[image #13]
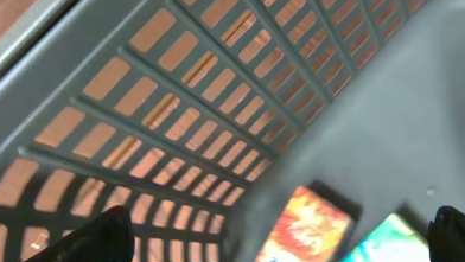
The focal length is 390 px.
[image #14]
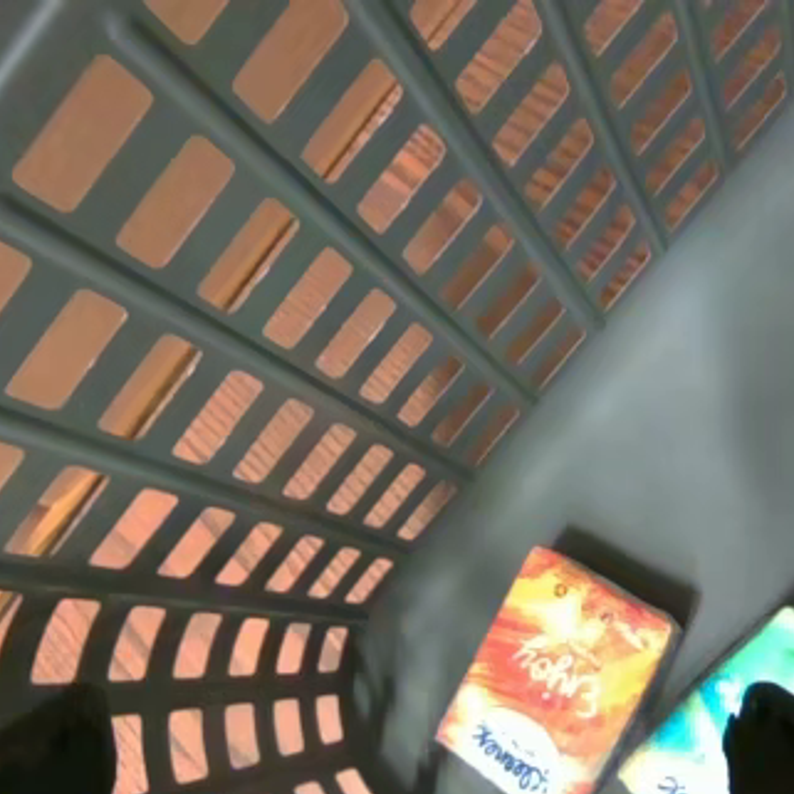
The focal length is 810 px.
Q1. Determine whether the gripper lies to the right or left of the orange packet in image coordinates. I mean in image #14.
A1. left

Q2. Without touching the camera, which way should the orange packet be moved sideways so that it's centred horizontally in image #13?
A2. left

